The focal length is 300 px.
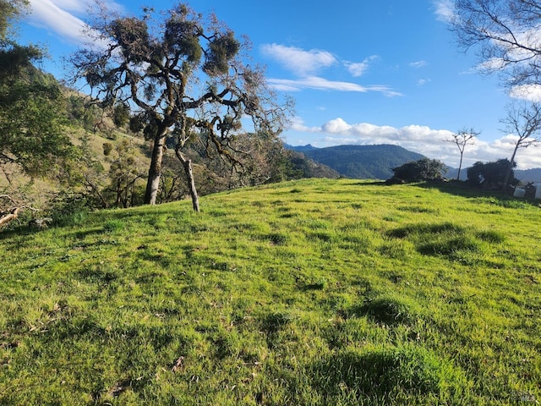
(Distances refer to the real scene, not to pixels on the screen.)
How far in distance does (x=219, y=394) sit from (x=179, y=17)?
19329 millimetres

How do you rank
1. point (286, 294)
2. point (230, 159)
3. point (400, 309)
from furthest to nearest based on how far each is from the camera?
point (230, 159) → point (286, 294) → point (400, 309)

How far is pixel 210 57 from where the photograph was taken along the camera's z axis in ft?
61.8

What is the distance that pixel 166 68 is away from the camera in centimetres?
1850

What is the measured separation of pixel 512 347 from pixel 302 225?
6.97 meters

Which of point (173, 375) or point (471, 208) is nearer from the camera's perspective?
point (173, 375)

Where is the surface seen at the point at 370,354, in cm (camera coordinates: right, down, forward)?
(133, 201, 397)

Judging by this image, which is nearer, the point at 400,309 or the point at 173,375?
the point at 173,375

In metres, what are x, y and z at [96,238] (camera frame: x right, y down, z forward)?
(-5.64, 1.17, 9.72)

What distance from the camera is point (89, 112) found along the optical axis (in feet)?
57.5

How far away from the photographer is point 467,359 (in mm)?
4020

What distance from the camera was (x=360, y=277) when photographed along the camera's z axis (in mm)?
6812

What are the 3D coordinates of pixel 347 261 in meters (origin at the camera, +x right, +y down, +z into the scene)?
(1.97, 1.52, 7.73)

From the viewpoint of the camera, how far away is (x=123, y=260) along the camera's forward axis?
7.82 meters

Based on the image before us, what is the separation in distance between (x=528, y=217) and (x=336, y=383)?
14167 mm

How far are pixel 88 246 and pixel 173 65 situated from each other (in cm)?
1371

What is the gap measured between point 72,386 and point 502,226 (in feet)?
43.9

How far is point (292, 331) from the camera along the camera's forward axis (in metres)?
4.77

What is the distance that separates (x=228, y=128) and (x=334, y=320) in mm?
16987

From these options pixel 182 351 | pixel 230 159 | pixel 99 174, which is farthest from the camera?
pixel 99 174

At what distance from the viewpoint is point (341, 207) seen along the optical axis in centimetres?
1412

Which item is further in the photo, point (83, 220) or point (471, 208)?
point (471, 208)

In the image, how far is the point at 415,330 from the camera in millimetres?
4750
